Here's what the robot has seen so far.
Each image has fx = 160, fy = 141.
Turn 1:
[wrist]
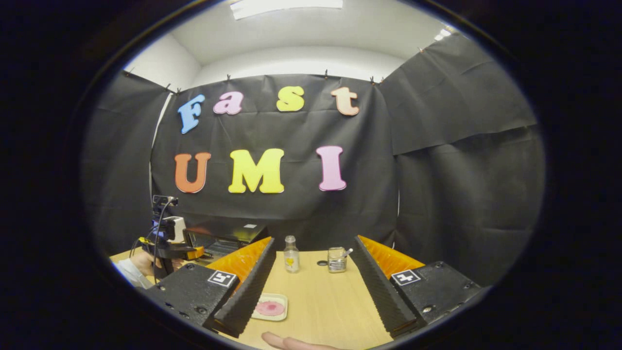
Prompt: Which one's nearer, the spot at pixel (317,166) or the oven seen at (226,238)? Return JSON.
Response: {"value": "oven seen at (226,238)"}

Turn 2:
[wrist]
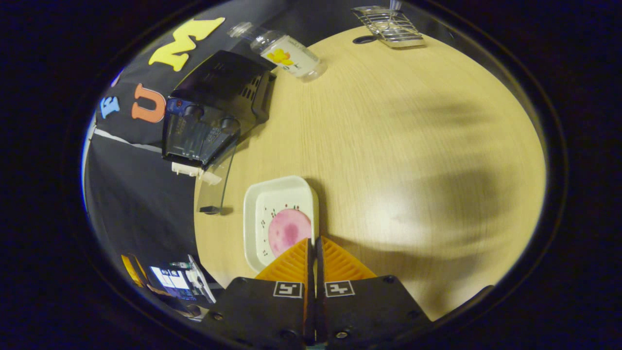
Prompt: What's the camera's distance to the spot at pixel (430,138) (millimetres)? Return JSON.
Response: {"value_mm": 104}

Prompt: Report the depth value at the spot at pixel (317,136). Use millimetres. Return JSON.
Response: {"value_mm": 193}

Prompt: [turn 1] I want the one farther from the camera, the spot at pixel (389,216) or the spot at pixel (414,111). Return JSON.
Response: {"value": "spot at pixel (389,216)"}

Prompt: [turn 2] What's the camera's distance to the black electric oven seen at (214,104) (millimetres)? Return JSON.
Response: {"value_mm": 193}

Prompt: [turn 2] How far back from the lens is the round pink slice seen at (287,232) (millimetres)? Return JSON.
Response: {"value_mm": 170}

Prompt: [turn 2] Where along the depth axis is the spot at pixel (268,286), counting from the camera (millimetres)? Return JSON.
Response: {"value_mm": 60}

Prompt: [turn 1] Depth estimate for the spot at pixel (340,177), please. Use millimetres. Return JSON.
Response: {"value_mm": 940}

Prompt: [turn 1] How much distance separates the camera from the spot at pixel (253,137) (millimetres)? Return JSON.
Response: {"value_mm": 937}

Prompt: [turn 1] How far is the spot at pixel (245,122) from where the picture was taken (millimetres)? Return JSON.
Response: {"value_mm": 930}

